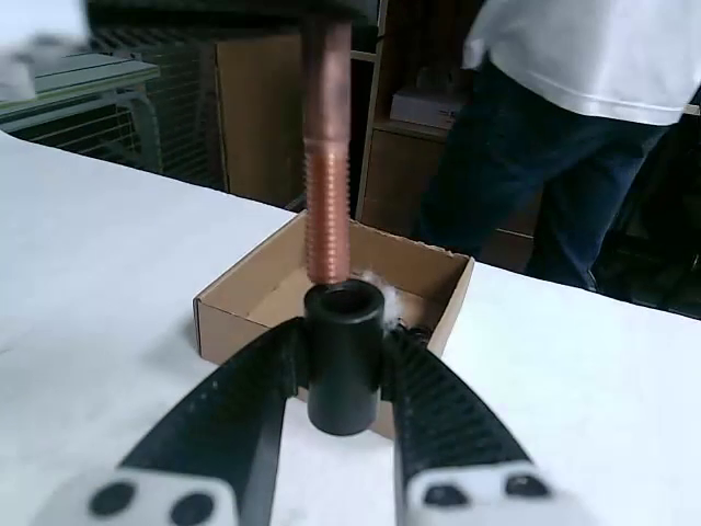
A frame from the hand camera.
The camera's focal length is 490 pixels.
is the point at (231, 308) closer than 70 centimeters to the camera
(yes/no) -> yes
I'd like the distance from the camera to the black sleeve at (345, 372). Roughly is fine. -> 12 centimeters
Find the depth of the box at (440, 281). Roughly is fine. -> 41 centimeters
does the point at (82, 389) sit closer to the lens than the point at (677, 393) does
(yes/no) -> yes
dist the black sleeve at (345, 372) to the box at (440, 281)? Roughly is fine. -> 30 centimeters
Report the depth value at the point at (43, 196). Roughly is fine. -> 51 centimeters
I need to know: is the point at (331, 366) over 6 centimeters from the camera? (yes/no) -> yes
What's the 3D distance the point at (677, 393) to the point at (231, 308)? Roughly is fine. -> 34 centimeters
